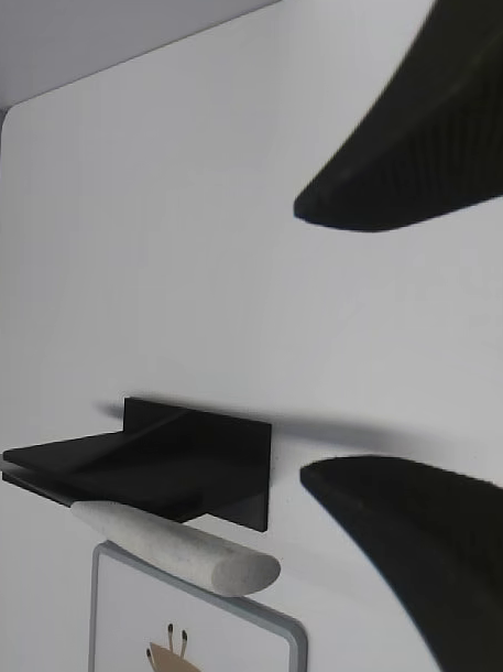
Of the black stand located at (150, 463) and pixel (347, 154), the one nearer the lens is pixel (347, 154).
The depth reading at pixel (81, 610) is 50.2 cm.
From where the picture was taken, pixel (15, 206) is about 58.0 cm away.
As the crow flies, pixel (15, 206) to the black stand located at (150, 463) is 36.6 cm.
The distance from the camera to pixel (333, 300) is 35.8 cm.
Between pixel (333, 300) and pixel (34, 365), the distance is 34.6 cm.
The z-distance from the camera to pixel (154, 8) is 40.8 cm.
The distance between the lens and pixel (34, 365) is 55.5 cm.
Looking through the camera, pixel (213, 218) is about 41.8 cm away.
